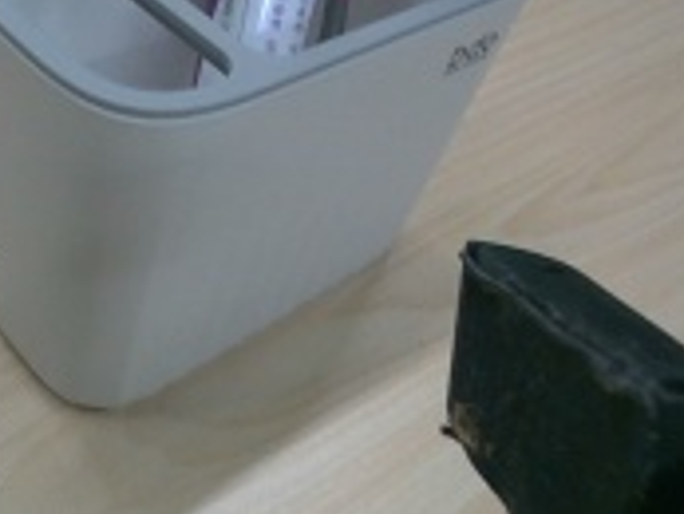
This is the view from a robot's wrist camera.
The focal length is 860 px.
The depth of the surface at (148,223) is 0.18 metres.
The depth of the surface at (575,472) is 0.09 metres.
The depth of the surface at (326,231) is 0.25 metres.
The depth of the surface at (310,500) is 0.24 metres.
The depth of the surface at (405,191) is 0.28 metres.
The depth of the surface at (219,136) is 0.17 metres.
